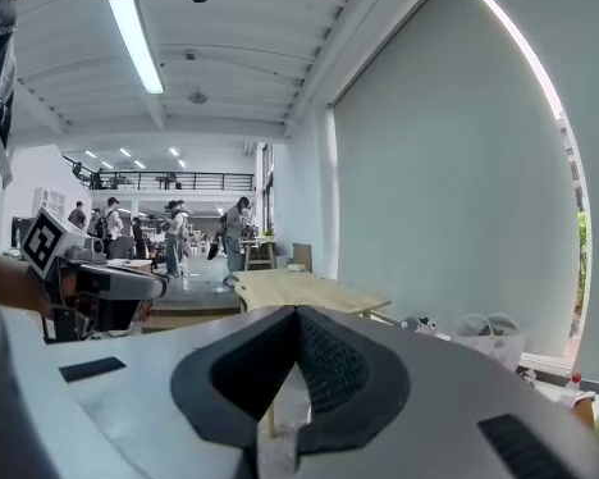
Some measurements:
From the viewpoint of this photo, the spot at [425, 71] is 78 centimetres away.
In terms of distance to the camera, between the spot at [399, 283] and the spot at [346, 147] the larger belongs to the spot at [346, 147].
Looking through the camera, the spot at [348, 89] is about 153 centimetres away.
